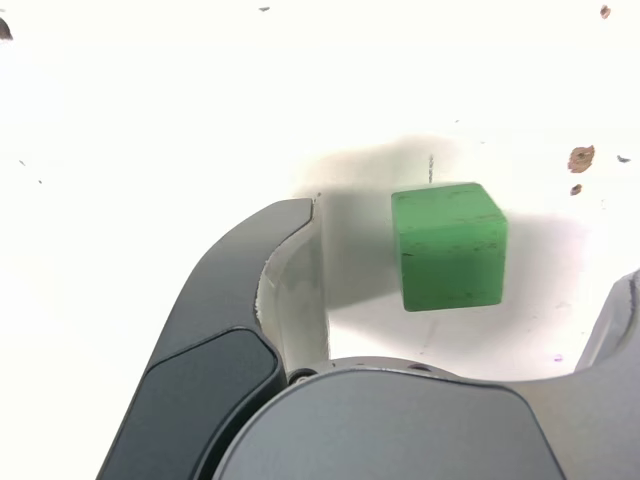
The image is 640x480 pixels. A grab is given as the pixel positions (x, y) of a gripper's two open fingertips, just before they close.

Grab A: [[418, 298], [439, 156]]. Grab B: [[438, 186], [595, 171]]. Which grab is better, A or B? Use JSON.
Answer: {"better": "A", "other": "finger_hits_object"}

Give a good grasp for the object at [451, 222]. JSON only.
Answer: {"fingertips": [[369, 239], [510, 226]]}

